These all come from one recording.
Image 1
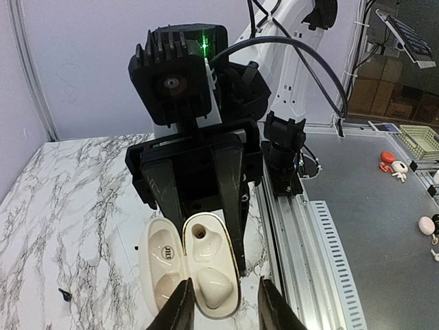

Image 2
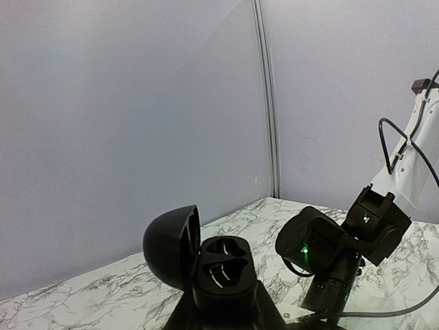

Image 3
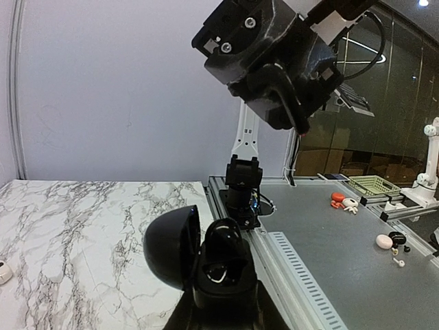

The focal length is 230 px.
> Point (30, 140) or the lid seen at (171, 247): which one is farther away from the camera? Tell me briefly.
Farther: point (30, 140)
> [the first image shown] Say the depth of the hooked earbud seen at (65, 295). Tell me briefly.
The camera is 297 mm from the hooked earbud seen at (65, 295).
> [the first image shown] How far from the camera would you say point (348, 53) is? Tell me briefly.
Roughly 561 mm.
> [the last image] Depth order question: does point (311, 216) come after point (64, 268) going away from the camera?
Yes
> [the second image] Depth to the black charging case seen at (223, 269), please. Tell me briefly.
77 mm, roughly.
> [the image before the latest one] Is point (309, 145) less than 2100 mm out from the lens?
Yes
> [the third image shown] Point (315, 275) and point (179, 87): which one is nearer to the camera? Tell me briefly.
Point (315, 275) is closest.
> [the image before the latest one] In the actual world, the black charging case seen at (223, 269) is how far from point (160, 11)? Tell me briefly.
Just about 750 mm.
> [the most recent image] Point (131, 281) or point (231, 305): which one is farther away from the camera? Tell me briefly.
Point (131, 281) is the farther one.
